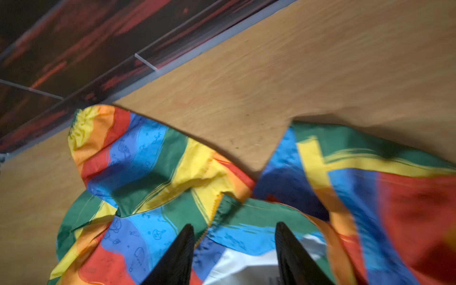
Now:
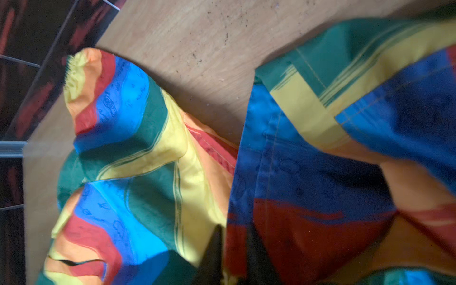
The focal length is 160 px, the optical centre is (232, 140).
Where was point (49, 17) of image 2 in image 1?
[94, 70]
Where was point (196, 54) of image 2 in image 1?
[234, 141]
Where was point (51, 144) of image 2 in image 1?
[51, 169]
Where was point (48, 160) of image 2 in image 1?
[43, 185]
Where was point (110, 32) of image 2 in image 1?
[148, 89]
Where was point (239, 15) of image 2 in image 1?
[271, 127]
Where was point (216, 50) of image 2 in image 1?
[251, 145]
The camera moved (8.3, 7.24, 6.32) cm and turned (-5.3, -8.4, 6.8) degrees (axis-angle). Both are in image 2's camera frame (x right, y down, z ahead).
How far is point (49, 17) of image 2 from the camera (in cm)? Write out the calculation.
Match in image 1: (94, 70)
Lens distortion: small, but non-square pixels can throw off triangulation
Estimated depth ≈ 28.8 cm
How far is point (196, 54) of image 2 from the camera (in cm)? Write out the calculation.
Match in image 1: (234, 141)
Lens distortion: small, but non-square pixels can throw off triangulation
Estimated depth ≈ 19.2 cm
